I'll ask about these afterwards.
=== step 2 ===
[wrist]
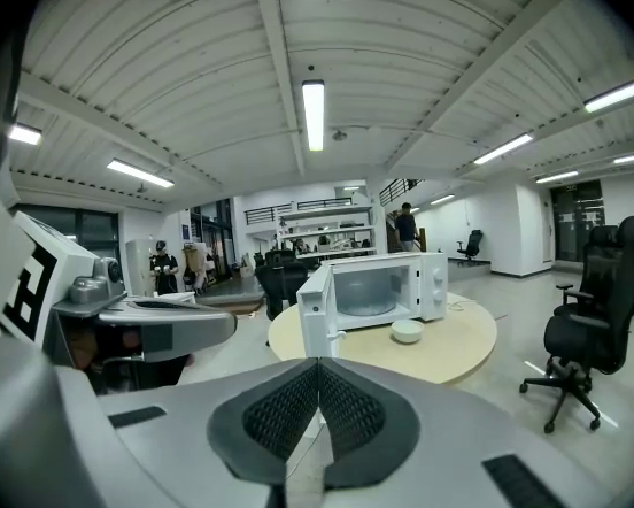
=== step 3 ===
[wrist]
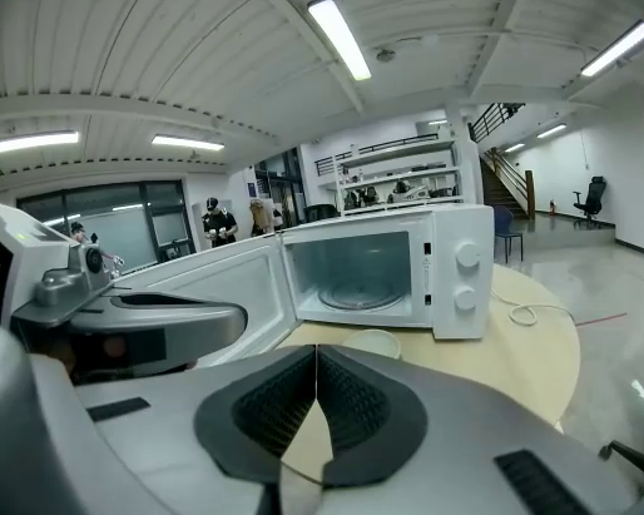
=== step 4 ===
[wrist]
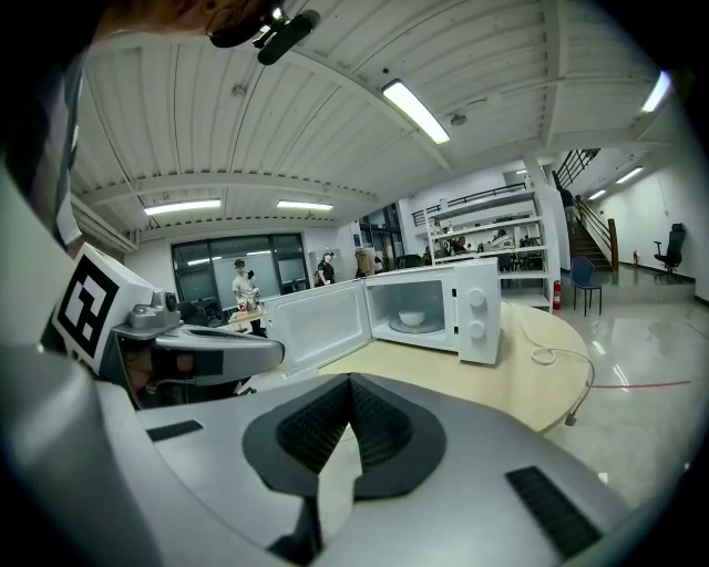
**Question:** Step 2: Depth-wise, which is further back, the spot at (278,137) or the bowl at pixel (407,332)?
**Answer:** The spot at (278,137)

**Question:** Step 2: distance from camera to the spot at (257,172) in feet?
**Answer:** 11.4 feet

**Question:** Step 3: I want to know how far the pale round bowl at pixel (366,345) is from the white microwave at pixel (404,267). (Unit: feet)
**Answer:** 1.2 feet

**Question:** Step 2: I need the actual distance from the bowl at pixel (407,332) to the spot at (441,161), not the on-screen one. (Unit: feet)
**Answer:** 14.6 feet

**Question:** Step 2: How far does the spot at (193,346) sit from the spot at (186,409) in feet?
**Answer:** 0.3 feet

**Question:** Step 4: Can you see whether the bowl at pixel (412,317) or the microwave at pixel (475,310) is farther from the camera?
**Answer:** The bowl

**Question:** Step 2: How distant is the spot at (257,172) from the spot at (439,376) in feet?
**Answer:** 13.3 feet

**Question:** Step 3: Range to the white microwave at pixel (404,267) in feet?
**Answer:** 2.0 feet

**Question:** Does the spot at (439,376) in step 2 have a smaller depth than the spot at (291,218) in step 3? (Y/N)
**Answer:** Y

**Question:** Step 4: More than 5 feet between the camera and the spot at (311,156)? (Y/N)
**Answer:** Y

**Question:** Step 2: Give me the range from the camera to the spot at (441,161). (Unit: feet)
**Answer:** 10.6 feet

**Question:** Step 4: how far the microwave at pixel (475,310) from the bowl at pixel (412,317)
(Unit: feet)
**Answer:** 0.9 feet

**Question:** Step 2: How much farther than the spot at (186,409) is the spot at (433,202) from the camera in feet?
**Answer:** 17.5 feet

